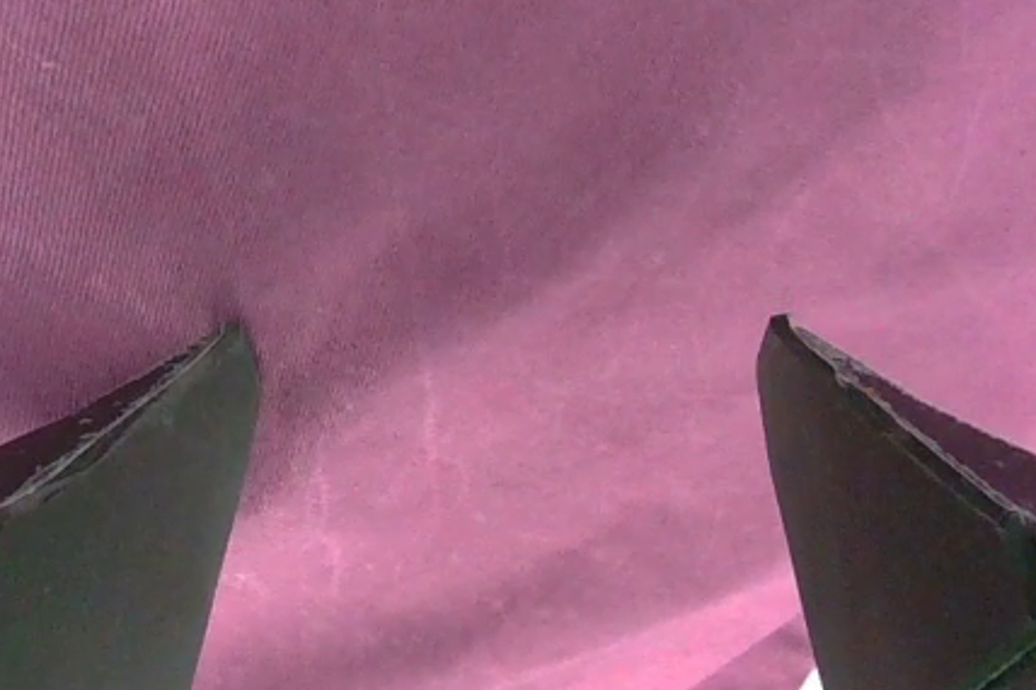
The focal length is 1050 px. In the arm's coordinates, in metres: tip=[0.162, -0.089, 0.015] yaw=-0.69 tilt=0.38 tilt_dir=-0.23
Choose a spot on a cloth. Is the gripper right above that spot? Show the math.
Cloth: pixel (490, 13)
Where the gripper would land: (480, 304)
Offset right in the image ≈ 0.003 m
Offset up in the image ≈ 0.049 m
Image right, in the arm's axes = (cos(yaw), sin(yaw)) = (cos(-0.69), sin(-0.69)) = (0.771, -0.637)
Image up, in the arm's axes = (-sin(yaw), cos(yaw)) = (0.637, 0.771)
Move = offset right × image right + offset up × image up = 0.003 × (0.771, -0.637) + 0.049 × (0.637, 0.771) = (0.034, 0.036) m
New position = tip + move = (0.162, -0.089) + (0.034, 0.036) = (0.196, -0.053) m
Distance to move = √(0.034² + 0.036²) = 0.050 m
Lined up (within 0.02 m)? 0.050 ≥ 0.02, so no
